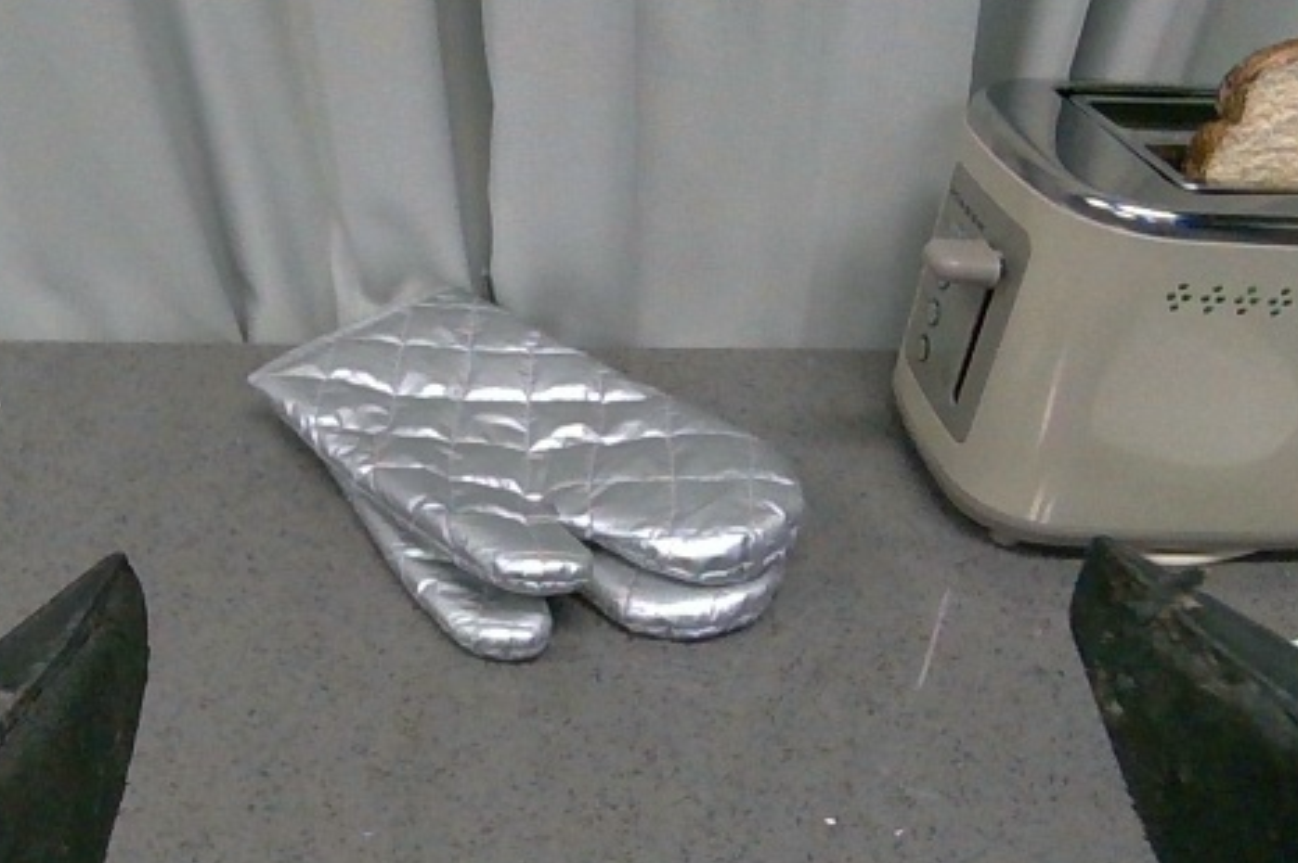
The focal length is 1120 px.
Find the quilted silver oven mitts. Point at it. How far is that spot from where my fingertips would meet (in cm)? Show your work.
Where the fingertips would meet: at (605, 577), depth: about 10.2 cm
Quilted silver oven mitts: at (536, 469), depth: about 53.2 cm
Ahead = object depth - fingertip depth = 53.2 - 10.2 = 43.0 cm
Right of the fingertips: about 1.1 cm
Down from the fingertips: about 2.6 cm
Total distance = sqrt(ahead^2 + right^2 + down^2) = sqrt(43.0^2 + 1.1^2 + 2.6^2) = 43.1 cm
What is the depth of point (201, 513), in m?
0.55
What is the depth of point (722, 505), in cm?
48.5
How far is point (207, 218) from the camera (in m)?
0.64
